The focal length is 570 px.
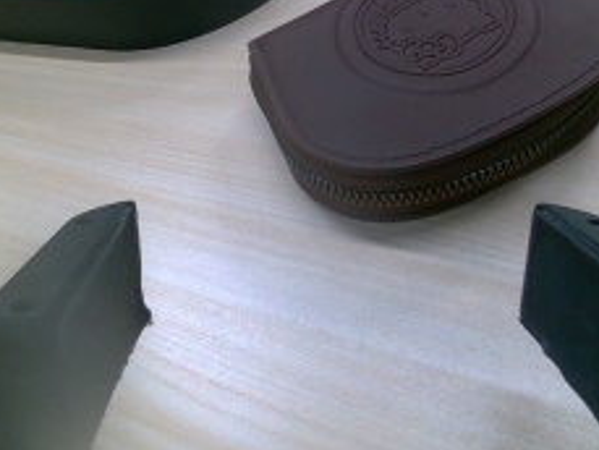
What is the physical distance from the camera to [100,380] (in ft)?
0.269

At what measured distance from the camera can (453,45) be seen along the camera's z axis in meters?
0.164

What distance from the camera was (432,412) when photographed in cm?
13.9

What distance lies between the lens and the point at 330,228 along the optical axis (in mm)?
172

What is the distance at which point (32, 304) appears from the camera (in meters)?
0.067

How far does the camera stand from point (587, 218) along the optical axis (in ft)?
0.300

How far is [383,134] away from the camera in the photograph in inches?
6.00

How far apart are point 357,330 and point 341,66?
78 mm

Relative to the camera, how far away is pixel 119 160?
8.29 inches

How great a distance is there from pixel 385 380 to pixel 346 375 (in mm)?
10

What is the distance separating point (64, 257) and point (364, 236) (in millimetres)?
104

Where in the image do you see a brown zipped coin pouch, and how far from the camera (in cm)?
(448,56), 16.2 cm

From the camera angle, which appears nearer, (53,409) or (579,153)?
(53,409)

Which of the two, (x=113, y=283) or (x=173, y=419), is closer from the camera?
(x=113, y=283)

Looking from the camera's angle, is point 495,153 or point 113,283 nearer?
point 113,283

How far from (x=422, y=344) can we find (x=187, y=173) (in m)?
0.100

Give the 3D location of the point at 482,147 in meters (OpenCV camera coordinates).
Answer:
(0.047, -0.020, 0.147)

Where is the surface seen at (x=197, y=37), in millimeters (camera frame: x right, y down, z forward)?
(-44, -80, 239)
